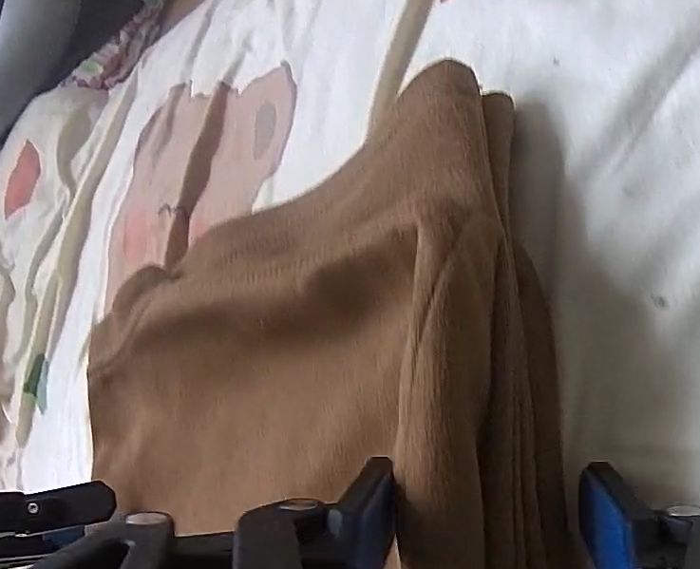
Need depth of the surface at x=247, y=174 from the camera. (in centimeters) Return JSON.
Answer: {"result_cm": 34.9}
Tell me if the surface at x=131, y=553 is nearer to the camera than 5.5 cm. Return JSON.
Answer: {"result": false}
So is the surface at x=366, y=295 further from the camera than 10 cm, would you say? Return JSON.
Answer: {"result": true}
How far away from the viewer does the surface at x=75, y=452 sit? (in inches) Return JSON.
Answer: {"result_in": 17.7}
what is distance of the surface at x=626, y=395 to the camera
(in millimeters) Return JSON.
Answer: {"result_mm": 159}
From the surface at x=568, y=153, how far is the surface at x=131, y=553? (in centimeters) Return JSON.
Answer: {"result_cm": 16.1}
